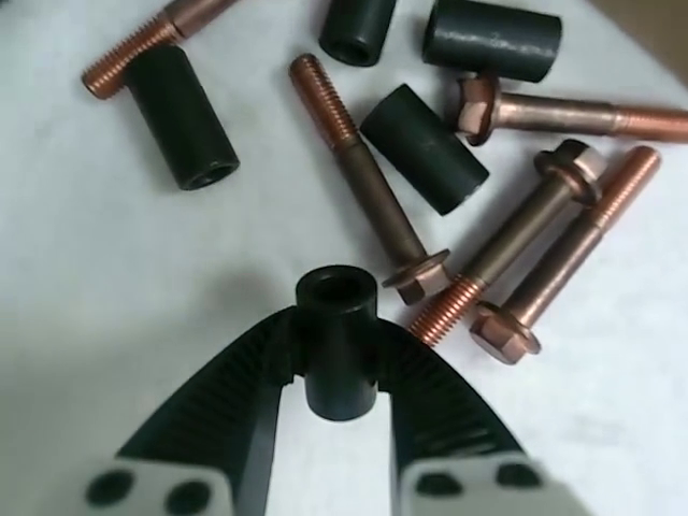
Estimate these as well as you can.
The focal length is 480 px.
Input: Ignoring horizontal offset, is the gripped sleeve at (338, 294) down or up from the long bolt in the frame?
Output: Down.
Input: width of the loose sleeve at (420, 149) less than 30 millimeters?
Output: Yes.
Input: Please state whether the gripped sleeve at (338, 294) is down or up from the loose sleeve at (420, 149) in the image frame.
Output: Down.
